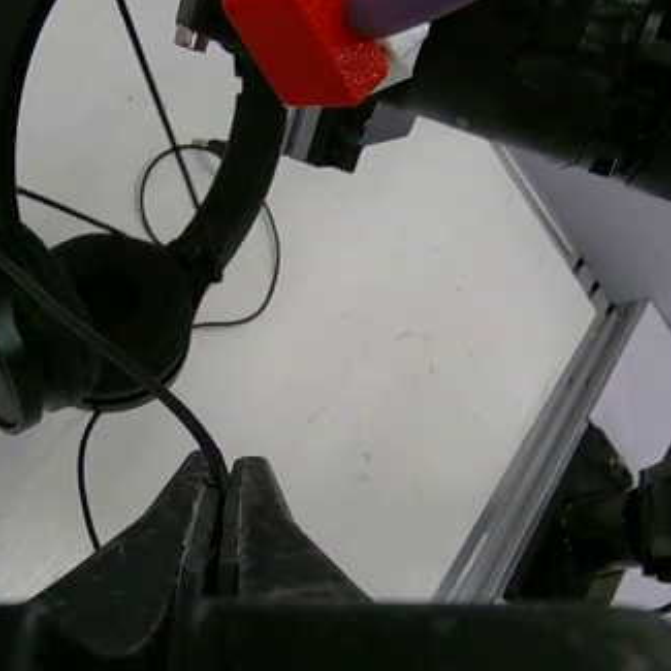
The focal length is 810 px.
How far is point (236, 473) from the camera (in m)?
0.131
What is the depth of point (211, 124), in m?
0.542
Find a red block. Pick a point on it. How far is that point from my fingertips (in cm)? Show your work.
Where the fingertips would meet: at (229, 473), depth ~ 14.9 cm
Red block: at (312, 27), depth ~ 10.6 cm
Ahead = object depth - fingertip depth = 10.6 - 14.9 = -4.3 cm
Right of the fingertips ~ 1.2 cm
Down from the fingertips ~ -6.3 cm
Total distance = sqrt(ahead**2 + right**2 + down**2) = sqrt((-4.3)**2 + 1.2**2 + (-6.3)**2) = 7.7 cm
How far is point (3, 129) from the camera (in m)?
0.212
